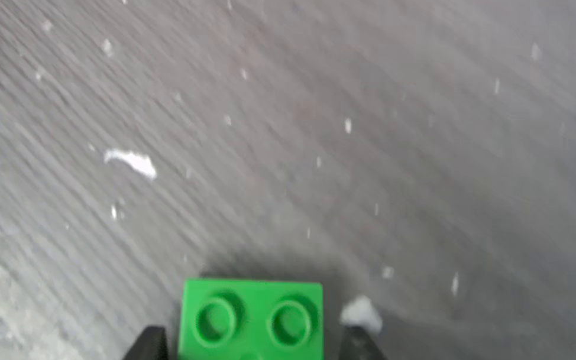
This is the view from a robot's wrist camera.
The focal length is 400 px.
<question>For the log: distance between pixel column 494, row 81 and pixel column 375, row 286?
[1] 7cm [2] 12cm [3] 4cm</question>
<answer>[1]</answer>
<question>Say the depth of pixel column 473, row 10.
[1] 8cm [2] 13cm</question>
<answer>[2]</answer>
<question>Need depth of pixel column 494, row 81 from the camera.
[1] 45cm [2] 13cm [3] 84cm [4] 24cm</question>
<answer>[2]</answer>
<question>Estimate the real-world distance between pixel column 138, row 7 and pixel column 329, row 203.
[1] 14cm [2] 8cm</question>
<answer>[2]</answer>
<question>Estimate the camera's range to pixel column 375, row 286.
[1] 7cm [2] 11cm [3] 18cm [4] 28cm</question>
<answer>[2]</answer>
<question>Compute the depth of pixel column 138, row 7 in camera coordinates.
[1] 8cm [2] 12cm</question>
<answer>[2]</answer>
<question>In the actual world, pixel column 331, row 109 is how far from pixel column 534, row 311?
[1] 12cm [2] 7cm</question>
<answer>[2]</answer>
